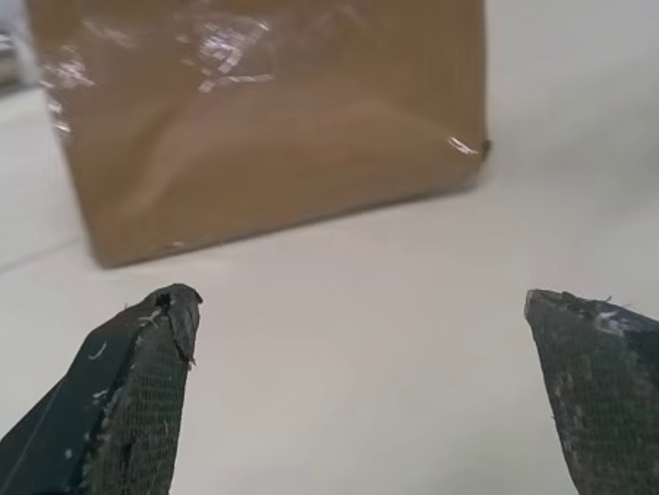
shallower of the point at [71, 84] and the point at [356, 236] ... the point at [71, 84]
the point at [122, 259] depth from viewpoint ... 0.28 meters
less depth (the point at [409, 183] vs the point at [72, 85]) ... the point at [72, 85]
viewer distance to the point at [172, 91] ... 0.25 meters
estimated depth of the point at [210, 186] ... 0.27 meters
